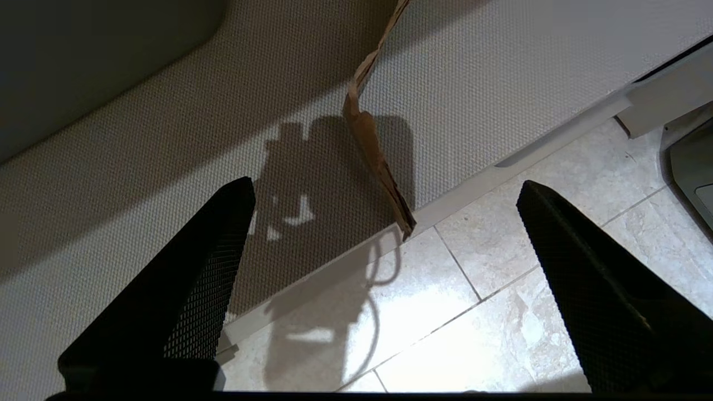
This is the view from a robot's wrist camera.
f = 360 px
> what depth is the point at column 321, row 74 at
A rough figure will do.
The z-distance from the camera to the point at column 321, row 74 is 8 inches.
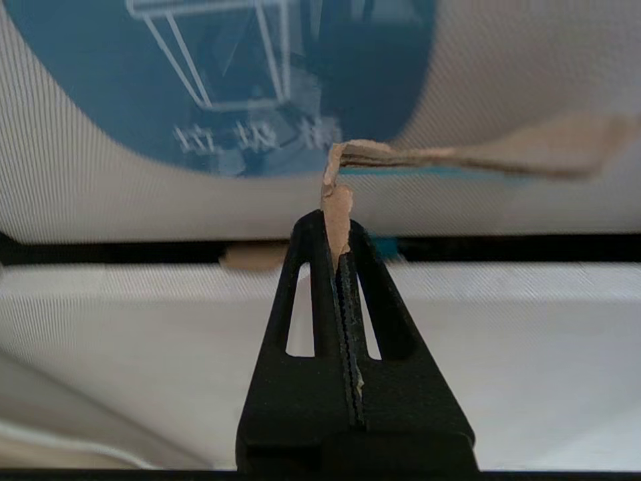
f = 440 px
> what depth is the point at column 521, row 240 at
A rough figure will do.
The z-distance from the camera to the point at column 521, row 240 is 7 inches.
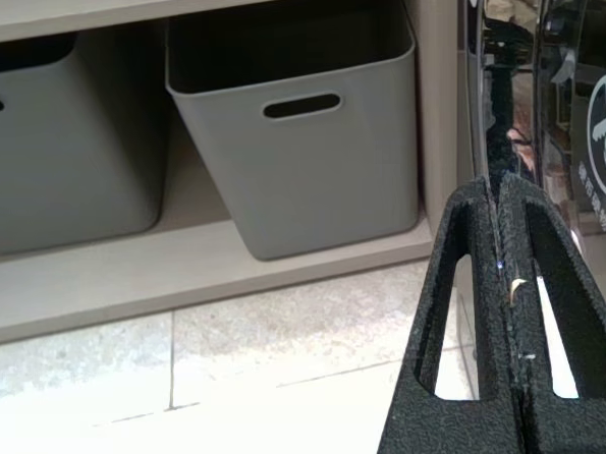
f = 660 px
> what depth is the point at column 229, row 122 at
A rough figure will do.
The z-distance from the camera to the point at column 229, row 122 is 28 inches.
